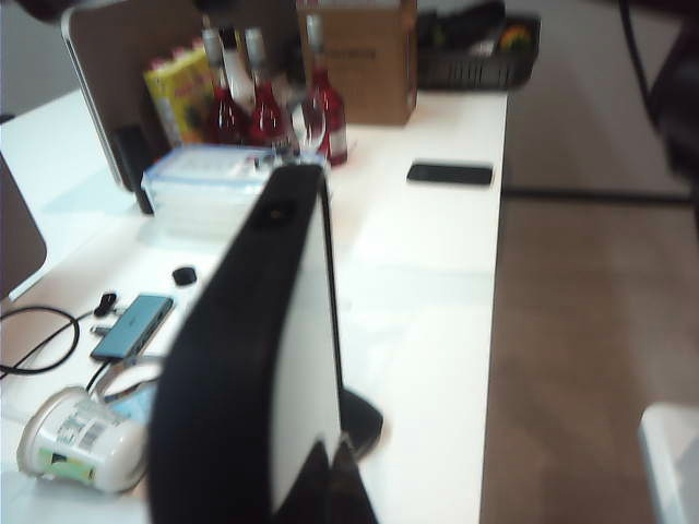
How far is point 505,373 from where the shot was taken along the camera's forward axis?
155.4cm

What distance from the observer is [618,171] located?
7.339 feet

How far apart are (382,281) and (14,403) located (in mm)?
497

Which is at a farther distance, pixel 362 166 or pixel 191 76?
pixel 362 166

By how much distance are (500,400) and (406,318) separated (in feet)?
3.06

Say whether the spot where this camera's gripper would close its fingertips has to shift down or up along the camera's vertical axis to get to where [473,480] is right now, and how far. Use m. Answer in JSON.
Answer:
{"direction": "down", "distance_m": 0.175}

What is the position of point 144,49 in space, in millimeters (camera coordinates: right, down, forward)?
(-410, -409, 953)

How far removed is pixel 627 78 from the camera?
6.587 feet

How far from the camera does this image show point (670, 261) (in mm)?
1963

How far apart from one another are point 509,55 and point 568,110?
1004 millimetres

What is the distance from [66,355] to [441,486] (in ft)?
1.67

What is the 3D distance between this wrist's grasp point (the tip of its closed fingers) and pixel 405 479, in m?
0.44

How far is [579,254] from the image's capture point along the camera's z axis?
2032 millimetres

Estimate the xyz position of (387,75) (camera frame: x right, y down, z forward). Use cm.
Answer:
(6.6, -43.6, 115.6)

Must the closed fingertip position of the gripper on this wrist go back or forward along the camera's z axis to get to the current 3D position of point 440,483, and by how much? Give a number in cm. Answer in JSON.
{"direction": "forward", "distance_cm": 39.3}

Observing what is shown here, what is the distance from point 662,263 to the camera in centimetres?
195.3

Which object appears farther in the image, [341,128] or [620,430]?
[620,430]

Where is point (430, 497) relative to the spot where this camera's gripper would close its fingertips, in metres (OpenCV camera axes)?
(0.078, 0.187, 0.382)

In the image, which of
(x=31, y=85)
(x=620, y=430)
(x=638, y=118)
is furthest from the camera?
(x=31, y=85)

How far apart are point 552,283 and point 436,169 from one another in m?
1.08

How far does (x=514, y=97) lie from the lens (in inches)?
85.34

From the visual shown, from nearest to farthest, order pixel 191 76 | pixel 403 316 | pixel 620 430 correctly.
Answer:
pixel 403 316
pixel 191 76
pixel 620 430

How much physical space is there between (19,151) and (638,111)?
2211 mm

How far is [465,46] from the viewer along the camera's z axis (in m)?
1.42

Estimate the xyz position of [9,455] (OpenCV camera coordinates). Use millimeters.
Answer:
(-382, 211, 541)

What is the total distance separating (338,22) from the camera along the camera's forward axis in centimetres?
110.2

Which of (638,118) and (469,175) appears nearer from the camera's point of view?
(469,175)
